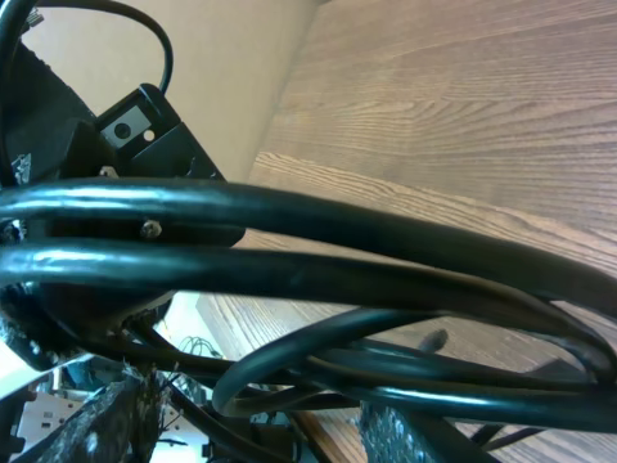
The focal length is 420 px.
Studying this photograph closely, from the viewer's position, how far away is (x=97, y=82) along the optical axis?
2.754 feet

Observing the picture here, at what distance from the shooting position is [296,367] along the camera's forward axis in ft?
0.255

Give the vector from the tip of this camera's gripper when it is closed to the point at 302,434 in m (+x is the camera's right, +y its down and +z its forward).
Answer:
(0.001, 0.240, 0.474)

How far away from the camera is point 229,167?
102.5cm

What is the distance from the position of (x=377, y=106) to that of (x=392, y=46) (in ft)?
0.373

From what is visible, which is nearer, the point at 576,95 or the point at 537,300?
the point at 537,300

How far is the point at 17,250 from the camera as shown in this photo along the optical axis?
0.199 ft

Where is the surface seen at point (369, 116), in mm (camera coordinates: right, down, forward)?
(101, -194, 717)

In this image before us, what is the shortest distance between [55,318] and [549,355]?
1.361 feet

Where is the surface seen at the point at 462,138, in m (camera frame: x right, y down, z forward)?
(0.190, -0.117, 0.543)

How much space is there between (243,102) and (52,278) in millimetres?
1009

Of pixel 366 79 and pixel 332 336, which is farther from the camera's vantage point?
pixel 366 79

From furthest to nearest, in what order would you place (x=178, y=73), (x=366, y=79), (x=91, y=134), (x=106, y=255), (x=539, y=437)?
(x=178, y=73) → (x=366, y=79) → (x=539, y=437) → (x=91, y=134) → (x=106, y=255)

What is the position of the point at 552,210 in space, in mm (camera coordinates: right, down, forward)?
(233, -21, 427)

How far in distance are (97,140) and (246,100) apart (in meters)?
0.939

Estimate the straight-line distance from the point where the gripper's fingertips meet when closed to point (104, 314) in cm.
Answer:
3.9

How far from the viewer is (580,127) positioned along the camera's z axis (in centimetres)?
43.2

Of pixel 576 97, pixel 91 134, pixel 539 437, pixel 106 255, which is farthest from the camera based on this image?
pixel 576 97

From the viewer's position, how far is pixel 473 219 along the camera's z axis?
0.493 meters

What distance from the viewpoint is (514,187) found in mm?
466

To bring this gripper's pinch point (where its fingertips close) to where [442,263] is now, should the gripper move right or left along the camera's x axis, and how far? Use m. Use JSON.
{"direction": "right", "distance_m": 0.028}

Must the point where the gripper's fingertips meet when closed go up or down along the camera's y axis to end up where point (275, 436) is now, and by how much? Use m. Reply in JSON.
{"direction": "down", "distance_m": 0.229}

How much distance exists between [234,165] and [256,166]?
0.056 metres

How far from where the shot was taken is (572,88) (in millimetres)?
452

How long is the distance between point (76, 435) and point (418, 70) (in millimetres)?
688

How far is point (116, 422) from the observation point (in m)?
0.064
